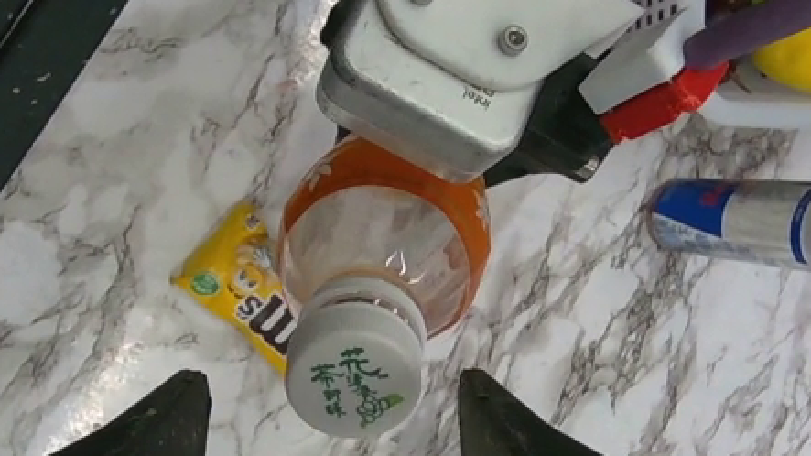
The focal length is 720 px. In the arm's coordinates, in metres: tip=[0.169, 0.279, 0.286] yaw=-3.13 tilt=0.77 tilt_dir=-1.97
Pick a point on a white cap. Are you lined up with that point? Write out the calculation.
White cap: at (357, 345)
Going straight down, the gripper lands at: (323, 381)
Offset right in the image: about 0.006 m
Offset up in the image: about 0.009 m
Image right, in the arm's axes = (cos(yaw), sin(yaw)) = (cos(-3.13), sin(-3.13)) = (-1.000, -0.012)
Image up, in the arm's axes = (-sin(yaw), cos(yaw)) = (0.012, -1.000)
Move = offset right * image right + offset up * image up = 0.006 * (-1.000, -0.012) + 0.009 * (0.012, -1.000) = (-0.006, -0.009) m
Goal = tip + move = (0.169, 0.279) + (-0.006, -0.009) = (0.163, 0.270) m
Length of the move = sqrt((-0.006)^2 + (-0.009)^2) = 0.011 m
Lined up (within 0.02 m)? 0.011 < 0.02, so yes
